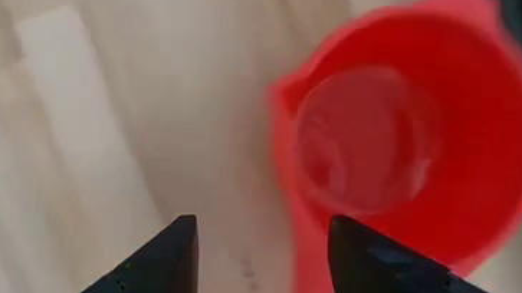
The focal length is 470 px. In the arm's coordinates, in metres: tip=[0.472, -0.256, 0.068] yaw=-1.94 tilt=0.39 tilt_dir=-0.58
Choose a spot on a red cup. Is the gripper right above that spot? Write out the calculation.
Red cup: pixel (411, 111)
Where the gripper would land: (238, 206)
Error right in the image ≈ 0.064 m
Error up in the image ≈ 0.036 m
Image right, in the arm's axes = (cos(yaw), sin(yaw)) = (cos(-1.94), sin(-1.94)) = (-0.361, -0.933)
Image up, in the arm's axes = (-sin(yaw), cos(yaw)) = (0.933, -0.361)
Move = error right × image right + error up × image up = 0.064 × (-0.361, -0.933) + 0.036 × (0.933, -0.361) = (0.010, -0.073) m
New position = tip + move = (0.472, -0.256) + (0.010, -0.073) = (0.482, -0.329) m
Distance to move = √(0.010² + (-0.073)²) = 0.074 m
Lined up (within 0.02 m)? 0.074 ≥ 0.02, so no
